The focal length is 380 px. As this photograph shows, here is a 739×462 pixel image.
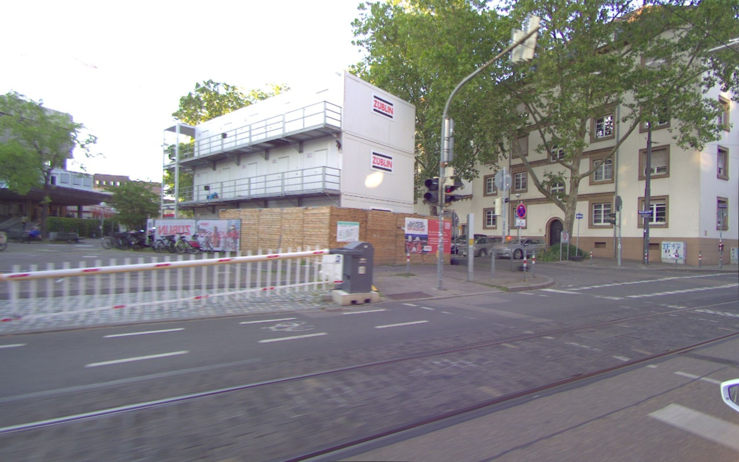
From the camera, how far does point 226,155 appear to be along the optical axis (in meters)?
24.4

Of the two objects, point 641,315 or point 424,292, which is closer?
point 641,315

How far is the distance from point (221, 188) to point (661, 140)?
28942 millimetres

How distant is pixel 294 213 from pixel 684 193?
2407cm

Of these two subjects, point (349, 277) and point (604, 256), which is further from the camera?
point (604, 256)

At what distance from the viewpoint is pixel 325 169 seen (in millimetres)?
18370

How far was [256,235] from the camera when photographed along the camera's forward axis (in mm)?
20080

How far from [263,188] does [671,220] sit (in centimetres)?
2564

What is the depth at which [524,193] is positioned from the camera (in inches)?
1336

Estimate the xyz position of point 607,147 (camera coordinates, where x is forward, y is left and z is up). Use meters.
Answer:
(27.89, -17.34, 6.09)

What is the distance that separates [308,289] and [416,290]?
298 centimetres

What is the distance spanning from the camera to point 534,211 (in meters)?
33.0

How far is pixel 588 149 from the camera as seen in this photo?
28.9 metres

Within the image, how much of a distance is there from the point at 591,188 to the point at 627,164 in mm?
2895

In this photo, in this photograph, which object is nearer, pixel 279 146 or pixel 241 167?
pixel 279 146

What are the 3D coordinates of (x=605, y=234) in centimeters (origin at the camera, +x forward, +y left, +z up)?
(2786, -1715, -5)

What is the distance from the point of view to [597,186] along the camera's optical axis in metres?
28.4

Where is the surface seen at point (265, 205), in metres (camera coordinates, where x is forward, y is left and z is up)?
(21.44, 6.06, 1.56)

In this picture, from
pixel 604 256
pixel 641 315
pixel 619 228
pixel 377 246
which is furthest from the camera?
pixel 619 228

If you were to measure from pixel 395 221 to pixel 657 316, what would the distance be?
12328mm

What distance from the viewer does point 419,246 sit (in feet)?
65.3

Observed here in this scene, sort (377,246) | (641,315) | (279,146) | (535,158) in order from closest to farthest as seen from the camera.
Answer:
(641,315)
(377,246)
(279,146)
(535,158)

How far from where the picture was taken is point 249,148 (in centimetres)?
2265
